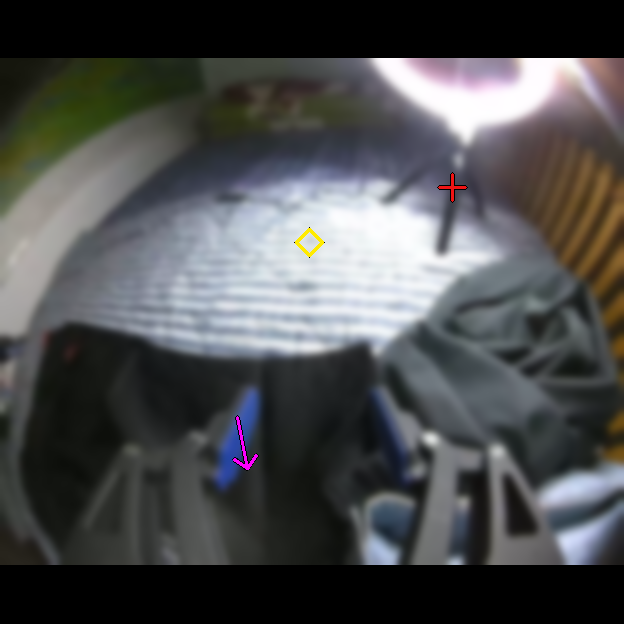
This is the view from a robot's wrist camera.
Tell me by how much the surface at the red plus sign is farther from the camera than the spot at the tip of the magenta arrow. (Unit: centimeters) Roughly 5.6 cm
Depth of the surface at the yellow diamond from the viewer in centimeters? Roughly 30.6 cm
